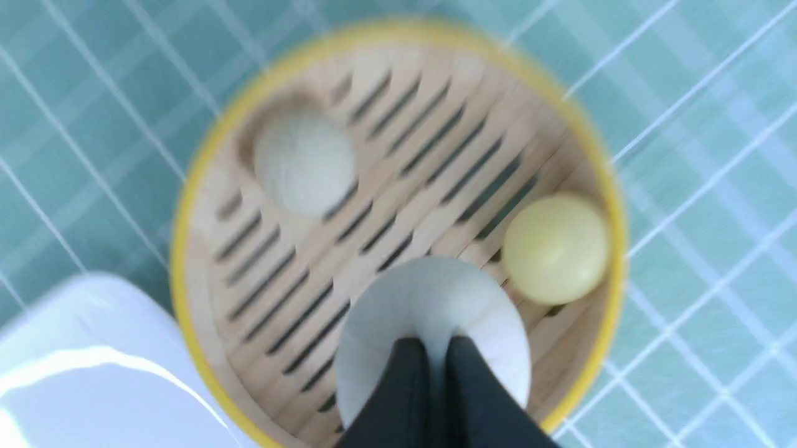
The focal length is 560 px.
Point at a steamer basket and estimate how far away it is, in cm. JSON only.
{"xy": [469, 135], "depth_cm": 32.7}
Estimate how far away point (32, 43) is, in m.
0.372
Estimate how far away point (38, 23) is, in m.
0.373
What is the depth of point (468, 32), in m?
0.362
